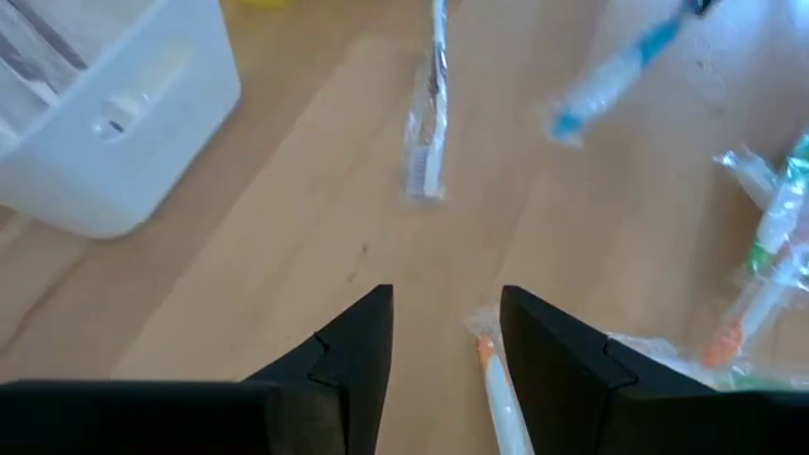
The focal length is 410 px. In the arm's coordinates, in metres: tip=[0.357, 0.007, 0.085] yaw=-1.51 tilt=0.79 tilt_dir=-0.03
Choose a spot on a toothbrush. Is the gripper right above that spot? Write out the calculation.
Toothbrush: pixel (425, 138)
Spot straight below the gripper: (413, 354)
Offset right in the image ~ 0.007 m
Offset up in the image ~ 0.122 m
Image right, in the arm's axes = (cos(yaw), sin(yaw)) = (cos(-1.51), sin(-1.51)) = (0.061, -0.998)
Image up, in the arm's axes = (-sin(yaw), cos(yaw)) = (0.998, 0.061)
Move = offset right * image right + offset up * image up = 0.007 * (0.061, -0.998) + 0.122 * (0.998, 0.061) = (0.122, 0.000) m
Target = tip + move = (0.357, 0.007) + (0.122, 0.000) = (0.479, 0.007) m
Length of the move = sqrt(0.122**2 + 0.000**2) = 0.122 m
Lined up (within 0.02 m)? 0.122 >= 0.02, so no
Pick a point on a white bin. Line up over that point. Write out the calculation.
White bin: pixel (94, 164)
Spot straight below the gripper: (413, 354)
Offset right in the image ~ -0.132 m
Offset up in the image ~ 0.064 m
Image right, in the arm's axes = (cos(yaw), sin(yaw)) = (cos(-1.51), sin(-1.51)) = (0.061, -0.998)
Image up, in the arm's axes = (-sin(yaw), cos(yaw)) = (0.998, 0.061)
Move = offset right * image right + offset up * image up = -0.132 * (0.061, -0.998) + 0.064 * (0.998, 0.061) = (0.056, 0.136) m
Target = tip + move = (0.357, 0.007) + (0.056, 0.136) = (0.413, 0.143) m
Length of the move = sqrt(0.056**2 + 0.136**2) = 0.147 m
Lined up already (within 0.02 m)? 0.147 >= 0.02, so no
